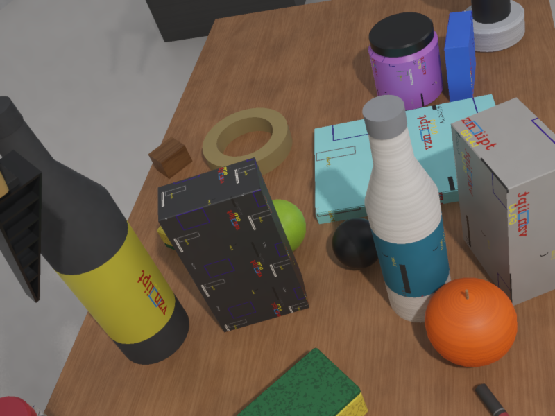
Could you estimate how far the surface at column 468, row 144 is from the camera (inches)? A rough figure will do. Just the number. 21
Could you estimate how far the ball located at column 354, row 244 is from the camera (inches)? A rough figure will do. Just the number. 25
Could you estimate how far the bottle located at column 403, row 212 is from the camera (inches)? A rough figure will do. Just the number. 20
Could you estimate how far the surface at column 37, row 139 is from the camera (inches)? A rough figure will do. Just the number. 20
